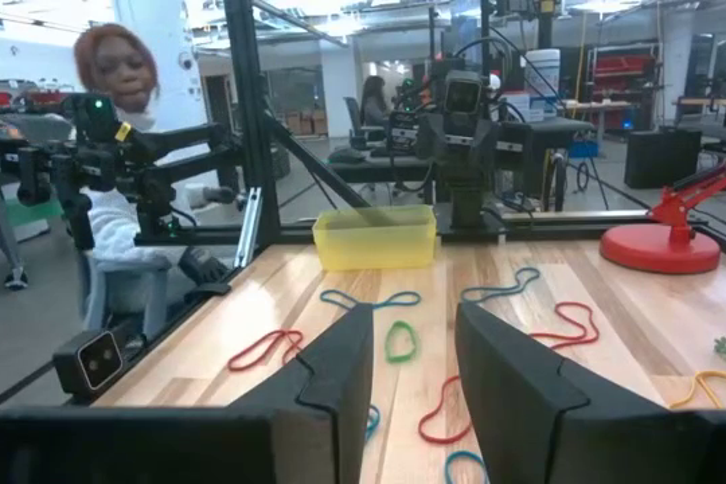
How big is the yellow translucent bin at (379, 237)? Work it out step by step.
Physical size ≈ 17.6 cm
Edge pixels: (315, 241), (434, 235)
Size in pixels = √((434 - 315)² + (241 - 235)²) = 119 px
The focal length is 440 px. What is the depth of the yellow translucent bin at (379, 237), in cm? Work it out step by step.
Distance = focal length × physical size / size in pixels = 440 × 17.6 / 119 = 65.1 cm
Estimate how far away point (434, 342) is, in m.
0.458
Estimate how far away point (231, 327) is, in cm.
51.4
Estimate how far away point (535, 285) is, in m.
0.571
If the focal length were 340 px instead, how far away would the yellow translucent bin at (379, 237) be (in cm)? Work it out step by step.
Distance = focal length × physical size / size in pixels = 340 × 17.6 / 119 = 50.3 cm
